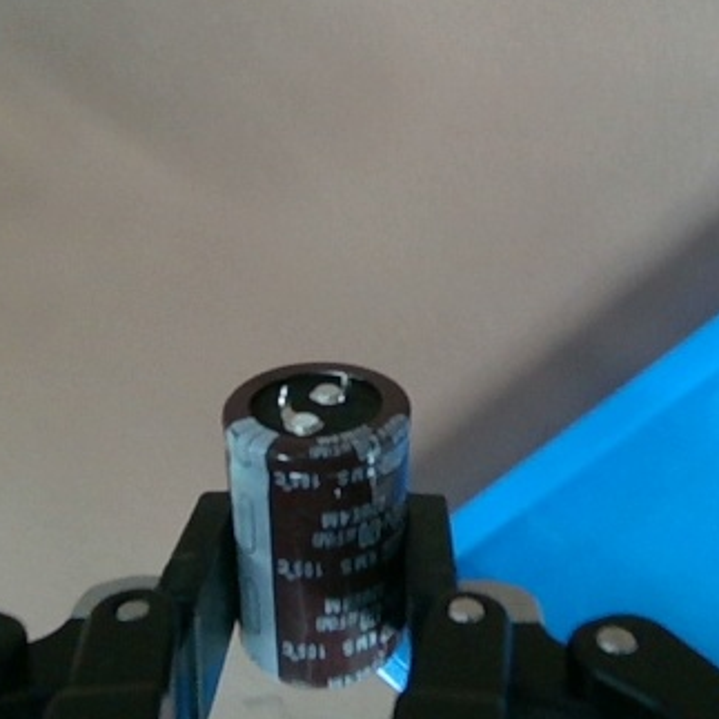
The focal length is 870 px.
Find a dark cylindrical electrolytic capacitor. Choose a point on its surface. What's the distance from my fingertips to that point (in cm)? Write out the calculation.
Where the fingertips would meet: at (320, 573), depth ≈ 16.4 cm
Dark cylindrical electrolytic capacitor: at (314, 432), depth ≈ 13.2 cm
Forward = object depth - fingertip depth = 13.2 - 16.4 = -3.2 cm
Right of the fingertips ≈ 0.1 cm
Down from the fingertips ≈ -3.4 cm
Straight-line distance = sqrt(forward^2 + right^2 + down^2) = sqrt((-3.2)^2 + 0.1^2 + (-3.4)^2) = 4.7 cm
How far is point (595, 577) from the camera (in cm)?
33.1
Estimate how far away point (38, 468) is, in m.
0.37
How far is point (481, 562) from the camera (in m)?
0.34
